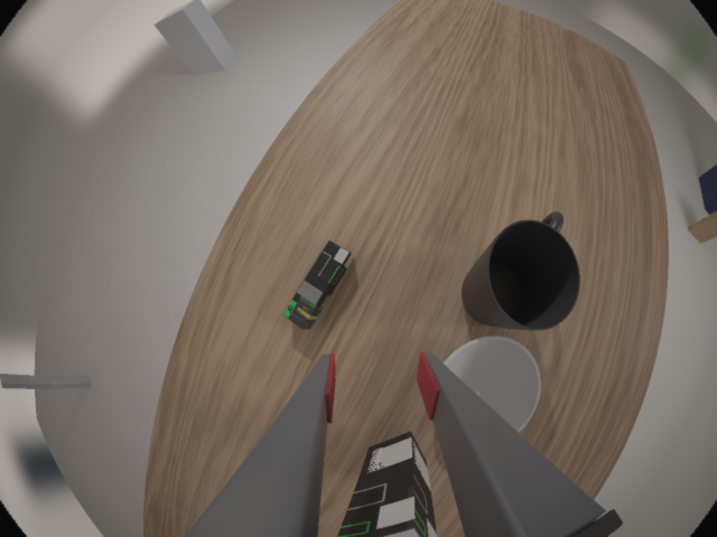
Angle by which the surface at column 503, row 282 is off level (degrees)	0
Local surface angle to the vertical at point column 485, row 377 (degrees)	90
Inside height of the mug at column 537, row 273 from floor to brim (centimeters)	9
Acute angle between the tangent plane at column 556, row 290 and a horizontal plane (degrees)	88
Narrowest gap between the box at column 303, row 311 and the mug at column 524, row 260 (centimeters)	11
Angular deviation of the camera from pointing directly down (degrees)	16
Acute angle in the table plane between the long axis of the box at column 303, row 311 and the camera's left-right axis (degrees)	58
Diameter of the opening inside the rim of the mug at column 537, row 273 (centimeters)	7
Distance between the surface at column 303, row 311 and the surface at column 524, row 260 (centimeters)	21
